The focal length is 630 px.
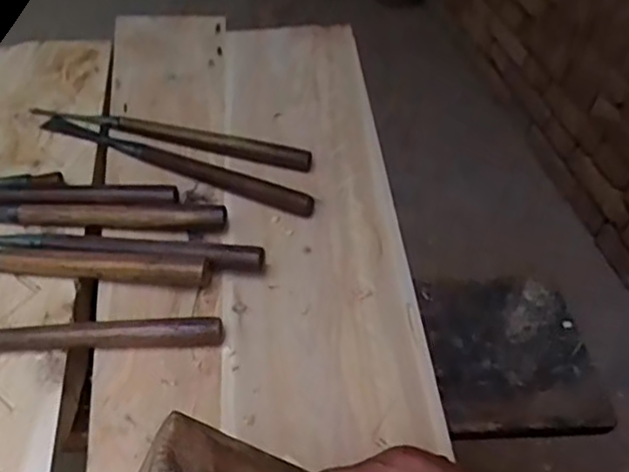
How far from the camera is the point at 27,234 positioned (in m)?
0.458

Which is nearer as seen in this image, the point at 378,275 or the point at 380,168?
the point at 378,275

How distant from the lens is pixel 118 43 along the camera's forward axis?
0.663 meters

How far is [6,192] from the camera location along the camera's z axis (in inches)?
19.08

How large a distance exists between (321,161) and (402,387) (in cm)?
22.7

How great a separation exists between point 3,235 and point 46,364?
121 mm

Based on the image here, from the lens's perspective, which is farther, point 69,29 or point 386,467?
point 69,29

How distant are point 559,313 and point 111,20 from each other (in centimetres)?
55.7

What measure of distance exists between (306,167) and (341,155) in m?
0.044

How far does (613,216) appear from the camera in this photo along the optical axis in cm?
150.5

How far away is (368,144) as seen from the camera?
57.1 cm

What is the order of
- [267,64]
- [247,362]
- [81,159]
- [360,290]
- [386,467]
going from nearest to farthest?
[386,467], [247,362], [360,290], [81,159], [267,64]

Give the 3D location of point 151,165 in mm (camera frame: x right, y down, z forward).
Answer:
(-136, -58, 524)

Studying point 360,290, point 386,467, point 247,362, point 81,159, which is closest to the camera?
point 386,467

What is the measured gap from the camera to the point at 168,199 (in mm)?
477

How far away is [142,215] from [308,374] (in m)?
0.175

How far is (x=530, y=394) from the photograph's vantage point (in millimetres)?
487

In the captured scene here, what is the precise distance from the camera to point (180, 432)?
0.832ft

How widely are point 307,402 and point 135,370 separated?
0.110 meters

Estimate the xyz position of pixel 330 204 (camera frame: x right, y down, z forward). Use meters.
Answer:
(0.013, -0.026, 0.514)

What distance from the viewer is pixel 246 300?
0.438 meters

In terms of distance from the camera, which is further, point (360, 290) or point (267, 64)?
point (267, 64)

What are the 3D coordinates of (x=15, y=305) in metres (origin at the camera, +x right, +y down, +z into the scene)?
(-0.204, 0.047, 0.429)
